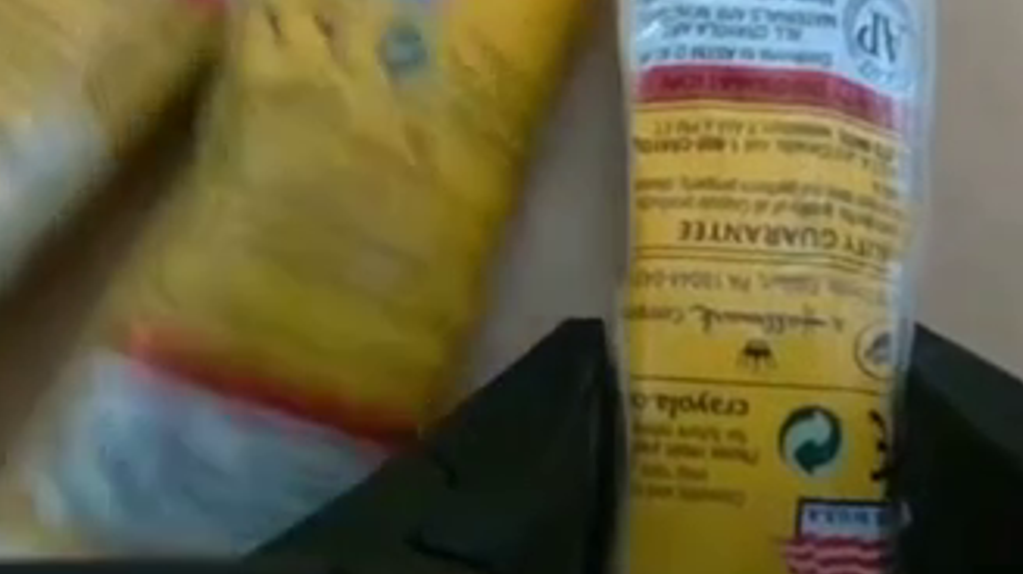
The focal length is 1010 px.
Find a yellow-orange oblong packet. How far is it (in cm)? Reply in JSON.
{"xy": [762, 179], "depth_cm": 9.1}
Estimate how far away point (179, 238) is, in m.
0.09
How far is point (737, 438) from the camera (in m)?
0.09
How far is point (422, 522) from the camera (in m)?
0.06
